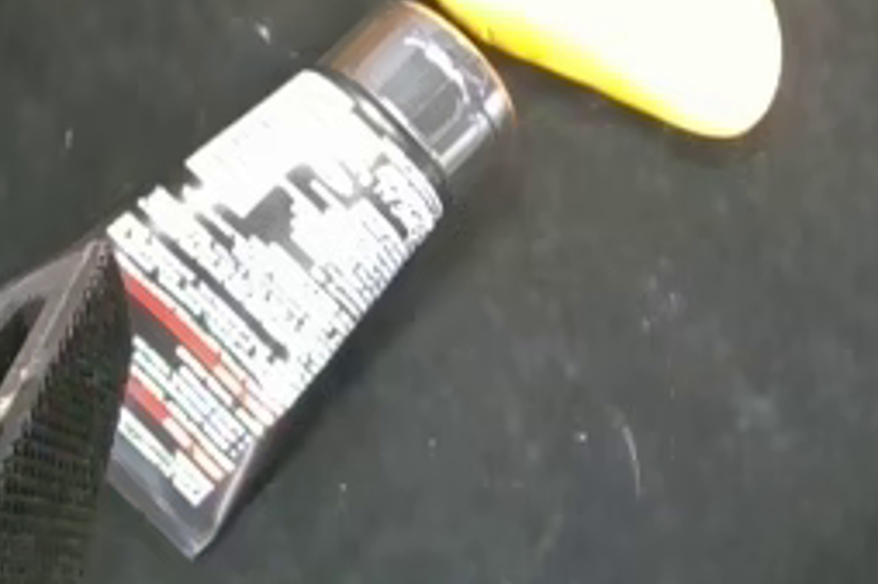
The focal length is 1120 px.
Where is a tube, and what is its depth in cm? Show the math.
Position in the image: (267, 243)
Edges: (169, 183), (357, 318)
Apparent size = √((357 - 169)² + (318 - 183)²) = 231 px
True size ≈ 5.3 cm
Depth = focal length × true size / apparent size = 1120 × 5.3 / 231 = 25.7 cm
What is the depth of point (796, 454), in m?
0.315
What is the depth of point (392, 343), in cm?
28.4
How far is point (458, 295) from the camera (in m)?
0.294
